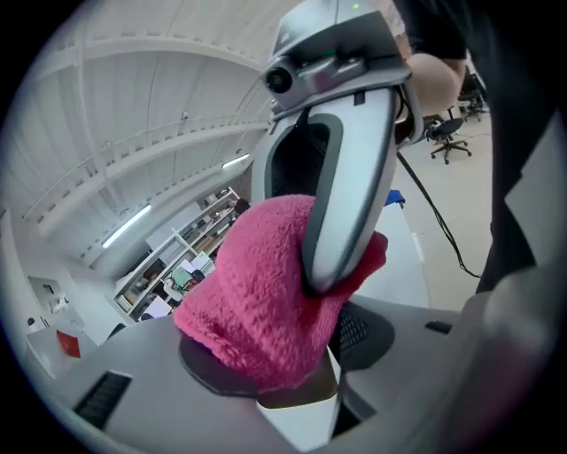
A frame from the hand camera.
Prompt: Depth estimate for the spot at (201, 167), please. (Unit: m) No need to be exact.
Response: About 3.2 meters

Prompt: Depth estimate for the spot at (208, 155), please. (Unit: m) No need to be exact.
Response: About 3.0 meters

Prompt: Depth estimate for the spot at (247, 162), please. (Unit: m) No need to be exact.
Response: About 4.9 meters

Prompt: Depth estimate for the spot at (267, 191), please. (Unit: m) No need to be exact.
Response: About 0.1 meters

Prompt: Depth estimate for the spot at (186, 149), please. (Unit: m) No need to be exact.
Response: About 2.2 meters

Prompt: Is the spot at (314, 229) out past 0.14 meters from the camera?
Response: No

